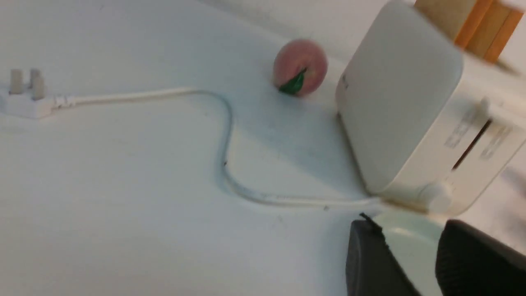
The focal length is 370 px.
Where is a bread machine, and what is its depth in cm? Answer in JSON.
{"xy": [402, 107], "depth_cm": 38.6}
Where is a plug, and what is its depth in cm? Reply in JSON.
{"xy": [22, 98], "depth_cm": 30.3}
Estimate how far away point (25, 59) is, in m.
0.346
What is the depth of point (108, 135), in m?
0.323
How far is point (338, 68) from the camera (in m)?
0.731
